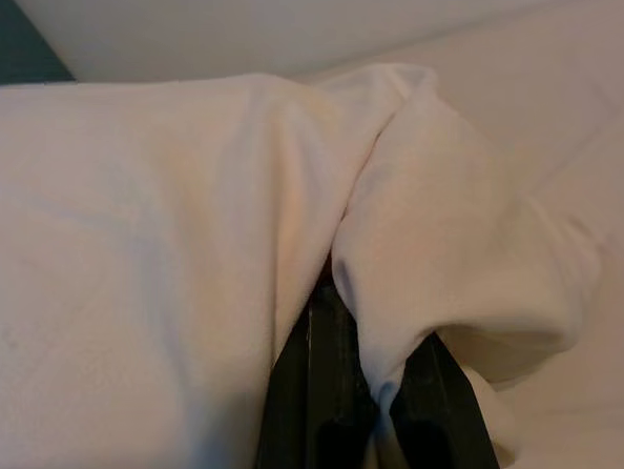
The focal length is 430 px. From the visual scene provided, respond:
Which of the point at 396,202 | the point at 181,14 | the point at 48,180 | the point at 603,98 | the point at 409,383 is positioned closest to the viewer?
the point at 409,383

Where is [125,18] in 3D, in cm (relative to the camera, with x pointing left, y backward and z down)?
(37.1, -84.3, -43.0)

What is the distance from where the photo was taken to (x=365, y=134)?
113 mm

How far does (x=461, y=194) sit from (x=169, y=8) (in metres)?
0.903

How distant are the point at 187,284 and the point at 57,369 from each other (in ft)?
0.088

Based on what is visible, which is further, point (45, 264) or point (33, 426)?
point (45, 264)

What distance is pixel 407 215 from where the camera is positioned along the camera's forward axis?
85 millimetres

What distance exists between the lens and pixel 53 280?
0.089 meters

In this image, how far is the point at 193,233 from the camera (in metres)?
0.095

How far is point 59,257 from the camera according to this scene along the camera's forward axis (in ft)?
0.308

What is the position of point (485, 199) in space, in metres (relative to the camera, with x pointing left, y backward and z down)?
(-0.039, -0.096, -0.008)

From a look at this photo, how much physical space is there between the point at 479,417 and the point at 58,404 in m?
0.069

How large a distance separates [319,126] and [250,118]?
0.021 meters

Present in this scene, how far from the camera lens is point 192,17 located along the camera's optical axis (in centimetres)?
83.4

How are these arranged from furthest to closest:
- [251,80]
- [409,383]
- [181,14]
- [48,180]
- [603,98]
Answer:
1. [181,14]
2. [603,98]
3. [251,80]
4. [48,180]
5. [409,383]

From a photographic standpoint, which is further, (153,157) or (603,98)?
(603,98)

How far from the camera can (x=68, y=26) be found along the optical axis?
860 millimetres

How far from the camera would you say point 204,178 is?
10.9 centimetres

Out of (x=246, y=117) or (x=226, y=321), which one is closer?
(x=226, y=321)

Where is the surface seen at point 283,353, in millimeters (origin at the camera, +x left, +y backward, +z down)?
(5, -73, 21)

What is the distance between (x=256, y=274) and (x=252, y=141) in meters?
0.045

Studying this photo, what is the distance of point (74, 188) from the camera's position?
108mm
